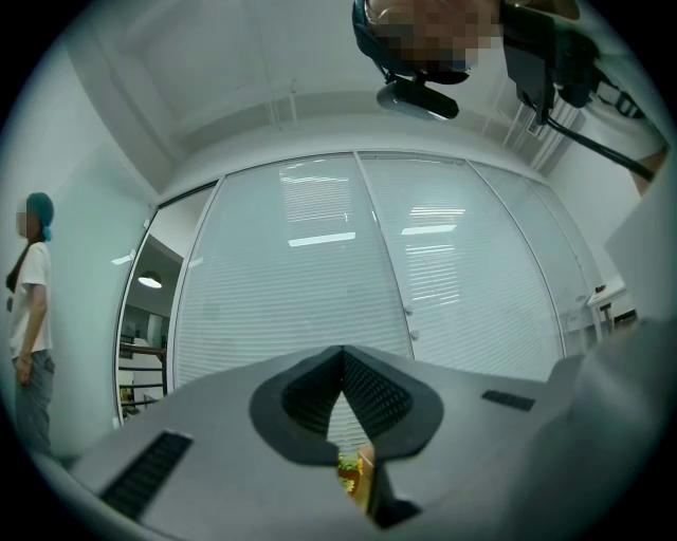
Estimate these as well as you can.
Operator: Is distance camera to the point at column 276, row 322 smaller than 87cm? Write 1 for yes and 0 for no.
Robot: 1
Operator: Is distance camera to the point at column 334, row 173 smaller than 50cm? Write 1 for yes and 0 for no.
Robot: 0
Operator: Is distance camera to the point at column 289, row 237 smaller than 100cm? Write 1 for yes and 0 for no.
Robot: 1
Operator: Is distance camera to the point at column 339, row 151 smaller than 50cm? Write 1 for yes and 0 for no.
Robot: 0
